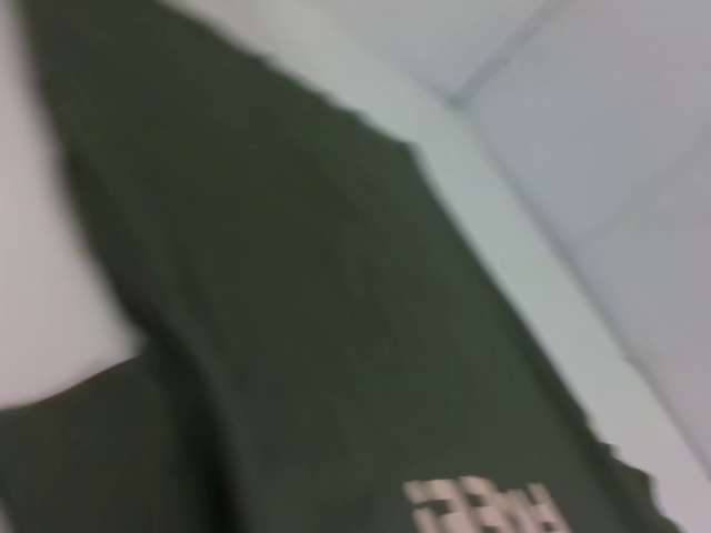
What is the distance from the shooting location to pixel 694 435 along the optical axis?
34.53 inches

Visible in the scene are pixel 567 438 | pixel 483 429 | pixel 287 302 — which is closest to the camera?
pixel 287 302

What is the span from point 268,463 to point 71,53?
289 millimetres

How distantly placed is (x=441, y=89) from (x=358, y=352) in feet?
2.846

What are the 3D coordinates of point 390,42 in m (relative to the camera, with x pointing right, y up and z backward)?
(0.068, 0.366, -1.091)

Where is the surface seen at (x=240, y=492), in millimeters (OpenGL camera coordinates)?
(-44, -90, -276)

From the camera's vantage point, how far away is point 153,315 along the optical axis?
31.7 centimetres

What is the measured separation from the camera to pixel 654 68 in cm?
100.6

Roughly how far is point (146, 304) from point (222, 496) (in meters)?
0.098

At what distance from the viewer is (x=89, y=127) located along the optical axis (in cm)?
38.5

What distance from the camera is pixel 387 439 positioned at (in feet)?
1.270

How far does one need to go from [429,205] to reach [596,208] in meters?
0.412

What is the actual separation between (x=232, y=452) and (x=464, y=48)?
99.6 cm

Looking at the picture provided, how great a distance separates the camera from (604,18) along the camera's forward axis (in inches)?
42.25

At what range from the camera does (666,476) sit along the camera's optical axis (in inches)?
28.64

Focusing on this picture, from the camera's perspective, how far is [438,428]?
1.441ft

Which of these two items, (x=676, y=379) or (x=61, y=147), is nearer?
(x=61, y=147)

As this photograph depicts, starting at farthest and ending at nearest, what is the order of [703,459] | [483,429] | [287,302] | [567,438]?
[703,459]
[567,438]
[483,429]
[287,302]

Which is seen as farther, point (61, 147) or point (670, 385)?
point (670, 385)

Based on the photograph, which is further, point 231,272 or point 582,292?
point 582,292

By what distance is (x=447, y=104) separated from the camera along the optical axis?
121.1cm

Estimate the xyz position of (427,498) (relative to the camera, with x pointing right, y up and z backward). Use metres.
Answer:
(0.044, -0.127, -0.379)

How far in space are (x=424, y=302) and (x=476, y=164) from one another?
0.550 meters
